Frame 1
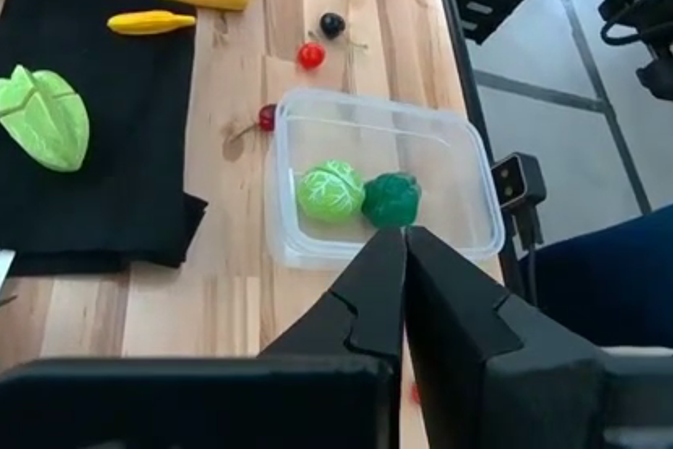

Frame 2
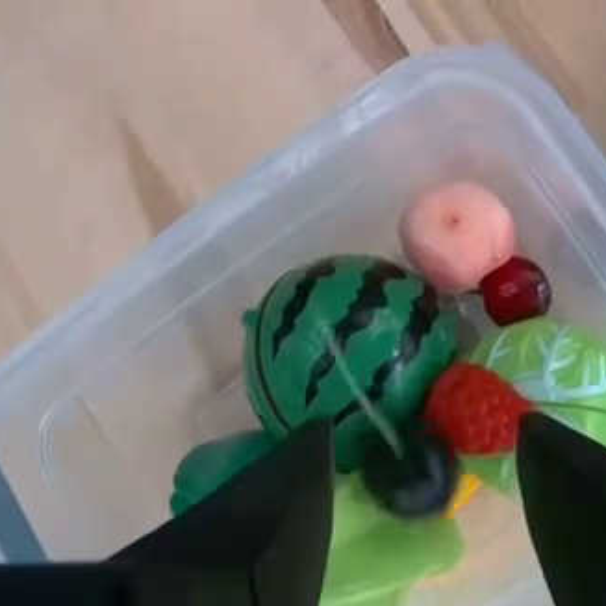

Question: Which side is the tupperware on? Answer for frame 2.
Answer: left

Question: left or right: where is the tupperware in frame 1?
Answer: right

